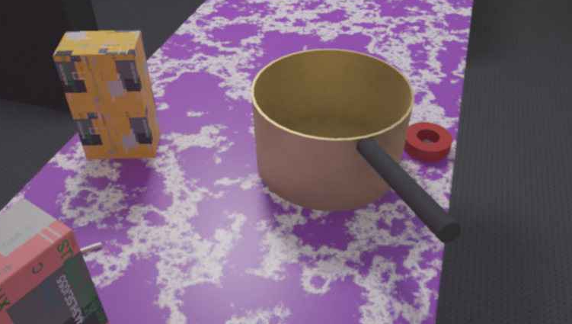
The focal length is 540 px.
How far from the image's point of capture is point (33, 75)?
6.902 feet

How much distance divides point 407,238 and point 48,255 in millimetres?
409

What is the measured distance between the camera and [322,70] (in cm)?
75.6

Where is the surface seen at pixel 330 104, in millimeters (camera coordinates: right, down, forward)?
(66, -85, 791)

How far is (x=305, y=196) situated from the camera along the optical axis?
656mm

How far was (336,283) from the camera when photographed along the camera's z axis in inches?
23.00

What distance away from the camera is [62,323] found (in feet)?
1.289

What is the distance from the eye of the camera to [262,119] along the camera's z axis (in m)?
0.628

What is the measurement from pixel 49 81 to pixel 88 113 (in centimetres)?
158.3

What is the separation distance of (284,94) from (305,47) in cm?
24.4

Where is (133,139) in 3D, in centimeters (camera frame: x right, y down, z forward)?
(-20.4, -3.1, 71.9)

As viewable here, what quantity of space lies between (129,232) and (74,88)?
0.624ft

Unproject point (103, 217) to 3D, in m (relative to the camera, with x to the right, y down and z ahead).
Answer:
(-0.224, 0.068, 0.658)

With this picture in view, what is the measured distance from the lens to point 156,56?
0.948 m

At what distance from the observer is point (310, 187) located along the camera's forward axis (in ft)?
2.109

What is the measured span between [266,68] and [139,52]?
0.529 feet

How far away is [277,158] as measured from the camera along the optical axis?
64.1 centimetres

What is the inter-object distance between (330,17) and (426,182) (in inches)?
19.09
